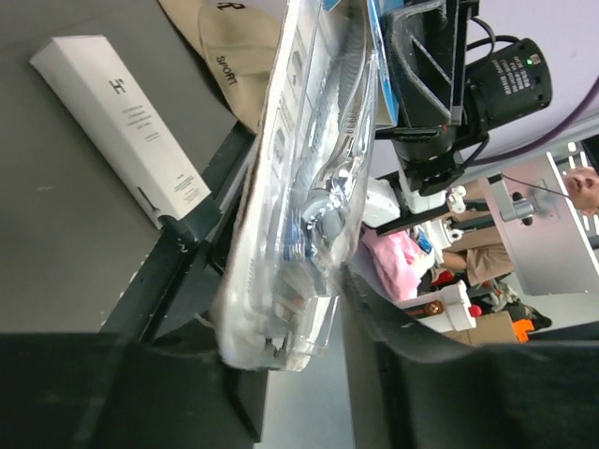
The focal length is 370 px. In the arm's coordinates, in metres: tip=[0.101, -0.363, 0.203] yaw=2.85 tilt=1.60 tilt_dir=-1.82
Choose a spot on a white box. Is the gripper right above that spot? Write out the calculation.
White box: at (81, 67)
Spot straight below the gripper: (58, 369)
Offset right in the image: about -0.100 m (measured in the arm's xy plane; from this camera angle, the point appears right of the landing spot)
Offset up in the image: about 0.193 m
Image right, in the arm's axes = (cos(yaw), sin(yaw)) = (cos(2.85), sin(2.85)) = (-0.958, 0.287)
Image up, in the arm's axes = (-sin(yaw), cos(yaw)) = (-0.287, -0.958)
Move = offset right * image right + offset up * image up = -0.100 * (-0.958, 0.287) + 0.193 * (-0.287, -0.958) = (0.040, -0.214) m
Target = tip + move = (0.101, -0.363) + (0.040, -0.214) = (0.141, -0.577) m
Distance to move = sqrt(0.040^2 + (-0.214)^2) = 0.218 m
Lined up (within 0.02 m)? 0.218 >= 0.02, so no
